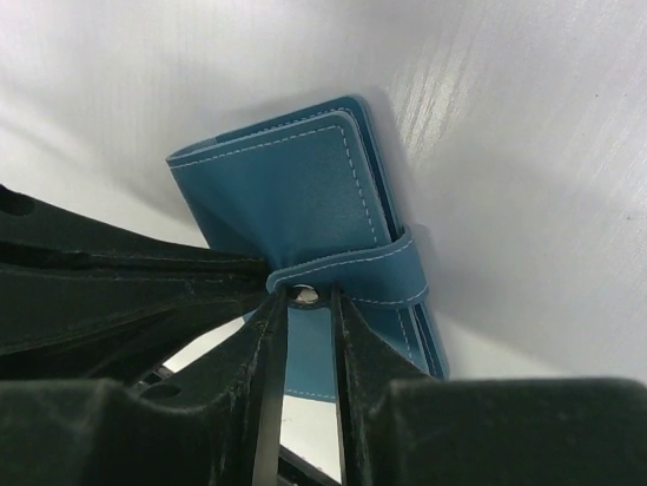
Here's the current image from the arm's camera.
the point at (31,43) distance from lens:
190 mm.
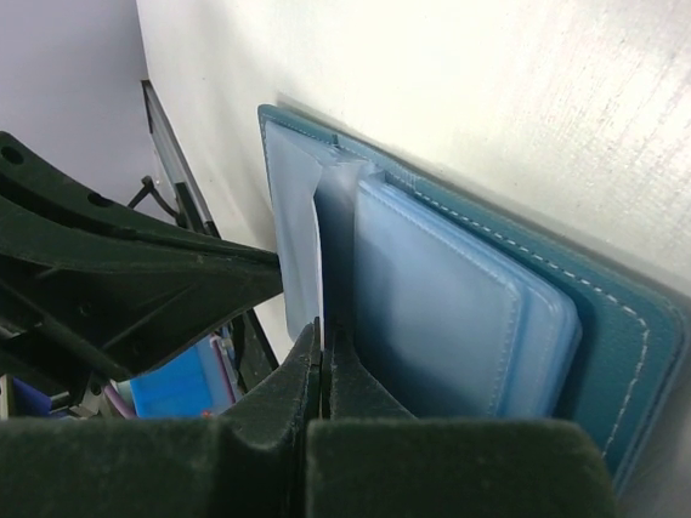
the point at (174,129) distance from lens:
457 mm.
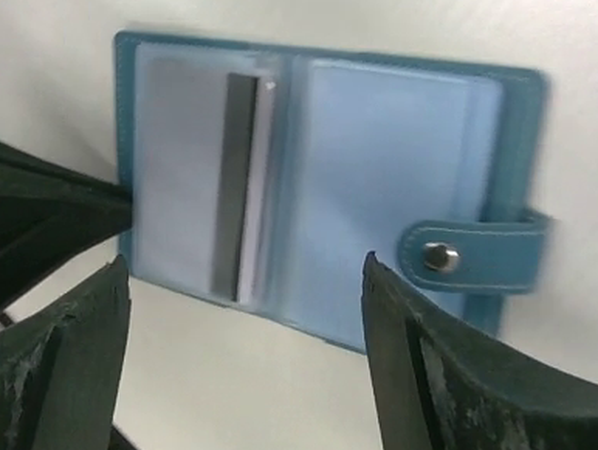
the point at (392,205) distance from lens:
210 mm.
